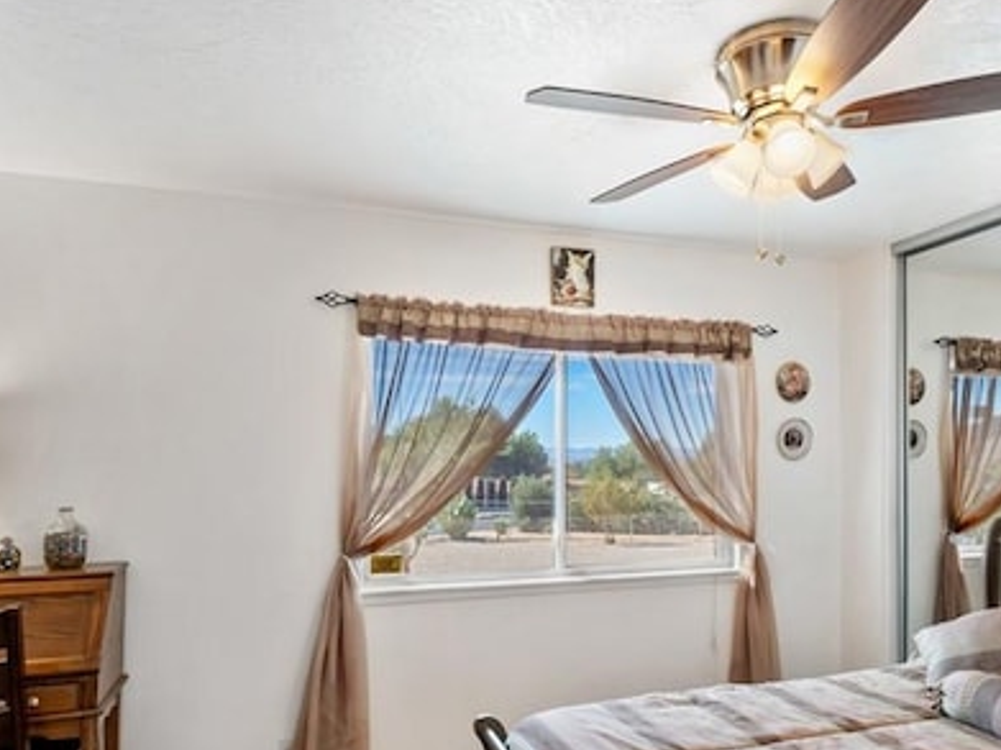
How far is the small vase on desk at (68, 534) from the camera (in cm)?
261.3
